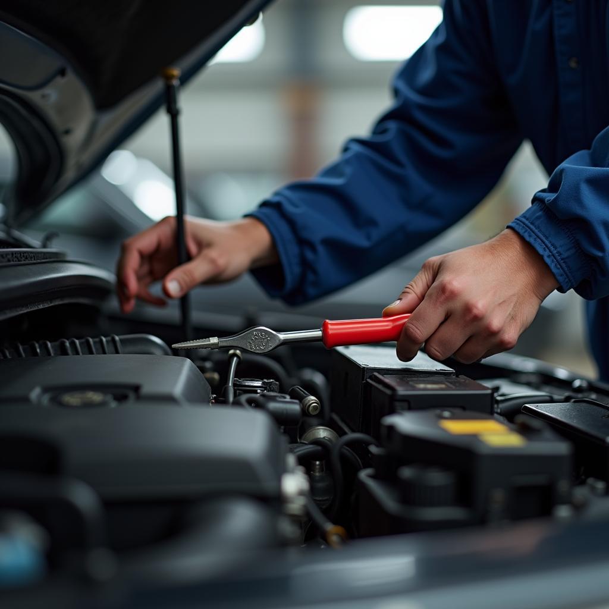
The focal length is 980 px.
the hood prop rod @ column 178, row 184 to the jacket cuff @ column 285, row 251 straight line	0.16 m
